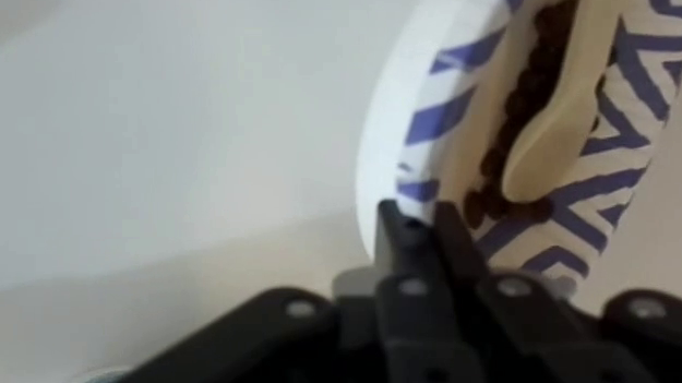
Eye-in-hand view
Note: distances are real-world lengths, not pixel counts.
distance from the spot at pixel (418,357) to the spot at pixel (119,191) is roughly 156 mm
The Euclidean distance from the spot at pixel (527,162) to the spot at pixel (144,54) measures 111 mm.
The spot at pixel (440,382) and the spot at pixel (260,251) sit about 170 mm from each other.
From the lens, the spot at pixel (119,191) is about 236 mm away.
